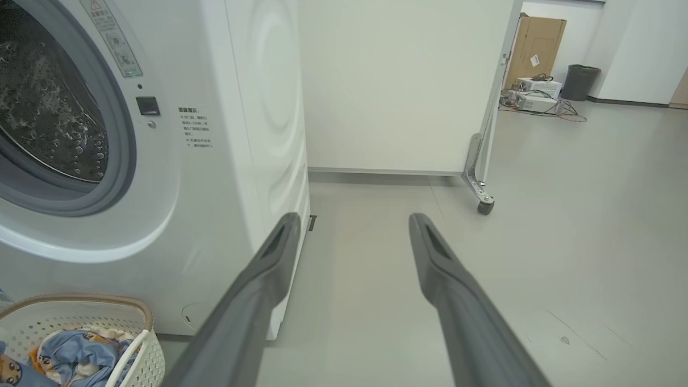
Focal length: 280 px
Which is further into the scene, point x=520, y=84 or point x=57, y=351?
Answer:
Point x=520, y=84
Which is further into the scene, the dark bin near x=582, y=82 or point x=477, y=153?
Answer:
The dark bin near x=582, y=82
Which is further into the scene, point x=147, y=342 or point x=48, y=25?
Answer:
Point x=147, y=342
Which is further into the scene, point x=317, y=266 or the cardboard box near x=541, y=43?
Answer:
The cardboard box near x=541, y=43
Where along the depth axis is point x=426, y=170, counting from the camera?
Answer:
Approximately 1052 millimeters
